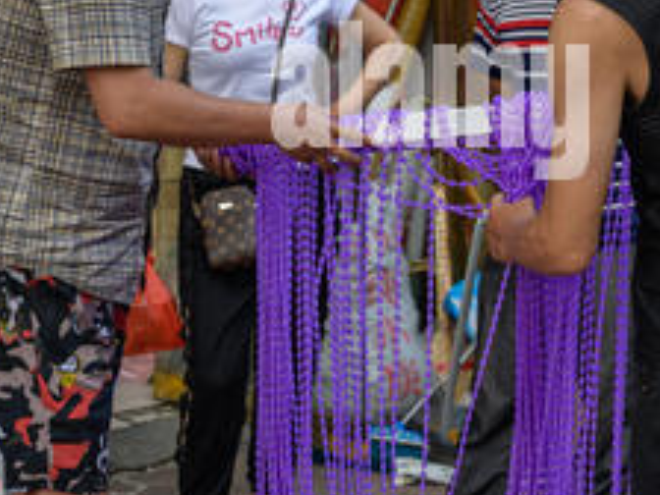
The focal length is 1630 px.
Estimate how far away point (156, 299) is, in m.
4.77
